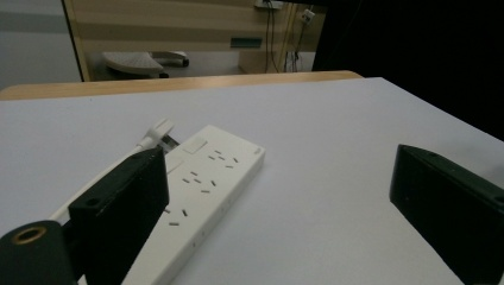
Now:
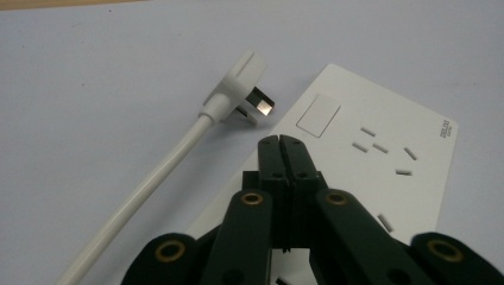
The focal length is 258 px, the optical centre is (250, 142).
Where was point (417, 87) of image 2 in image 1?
[264, 137]
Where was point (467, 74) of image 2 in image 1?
[295, 131]
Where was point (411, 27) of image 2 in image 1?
[272, 108]
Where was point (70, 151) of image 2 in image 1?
[65, 166]
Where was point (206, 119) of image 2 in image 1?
[139, 147]
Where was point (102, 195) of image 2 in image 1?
[82, 184]
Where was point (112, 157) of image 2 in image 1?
[88, 168]
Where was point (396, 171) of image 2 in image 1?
[225, 166]
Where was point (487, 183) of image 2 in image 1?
[285, 178]
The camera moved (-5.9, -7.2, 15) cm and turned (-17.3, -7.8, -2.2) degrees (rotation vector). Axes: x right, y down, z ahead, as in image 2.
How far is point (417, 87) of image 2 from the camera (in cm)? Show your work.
In image 1: (264, 137)
Lens distortion: small
With the camera's turn undone = (264, 137) rotated by (17.3, 7.8, 2.2) degrees = (303, 57)
Parallax in x = 303 - 417 = -114 px
Pixels from centre = 303 - 250 = 53 px
Depth = (focal length * move right - pixels from centre * move ahead) / parallax = (258 * (-5.9) - 53 * 15) / (-114) = (-1522.2 - 795) / (-114) = -2317.2 / (-114) = 20.3 cm
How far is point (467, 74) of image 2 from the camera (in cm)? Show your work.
In image 1: (295, 131)
Lens distortion: small
With the camera's turn undone = (295, 131) rotated by (17.3, 7.8, 2.2) degrees = (339, 50)
Parallax in x = 339 - 467 = -128 px
Pixels from centre = 339 - 250 = 89 px
Depth = (focal length * move right - pixels from centre * move ahead) / parallax = (258 * (-5.9) - 89 * 15) / (-128) = (-1522.2 - 1335) / (-128) = -2857.2 / (-128) = 22.3 cm
